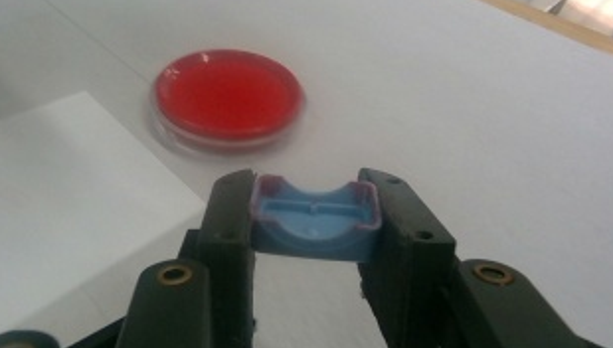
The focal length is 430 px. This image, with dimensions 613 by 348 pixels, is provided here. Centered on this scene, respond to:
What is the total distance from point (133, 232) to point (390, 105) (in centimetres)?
16.2

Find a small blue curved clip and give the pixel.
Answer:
[315, 222]

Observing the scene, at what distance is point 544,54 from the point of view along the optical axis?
342 mm

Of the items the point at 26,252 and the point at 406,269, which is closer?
the point at 406,269

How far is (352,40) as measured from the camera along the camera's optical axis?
1.012ft

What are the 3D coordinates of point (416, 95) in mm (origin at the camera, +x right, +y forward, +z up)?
(66, 270, 48)

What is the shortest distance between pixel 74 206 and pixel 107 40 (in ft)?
0.45

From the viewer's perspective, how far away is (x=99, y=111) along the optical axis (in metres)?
0.21

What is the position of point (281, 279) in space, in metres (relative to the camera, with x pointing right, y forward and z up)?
(-0.010, 0.163, -0.040)

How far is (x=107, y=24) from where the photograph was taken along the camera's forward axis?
0.28 m

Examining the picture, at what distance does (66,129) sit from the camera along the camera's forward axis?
200 mm

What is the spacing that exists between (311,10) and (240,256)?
0.30 metres

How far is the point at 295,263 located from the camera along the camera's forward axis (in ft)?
0.56

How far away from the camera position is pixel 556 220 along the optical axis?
21.2cm

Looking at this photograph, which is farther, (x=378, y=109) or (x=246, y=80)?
(x=378, y=109)

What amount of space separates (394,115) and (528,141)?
0.08 m

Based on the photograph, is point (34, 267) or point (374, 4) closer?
point (34, 267)

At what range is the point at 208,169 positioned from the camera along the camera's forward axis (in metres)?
0.20
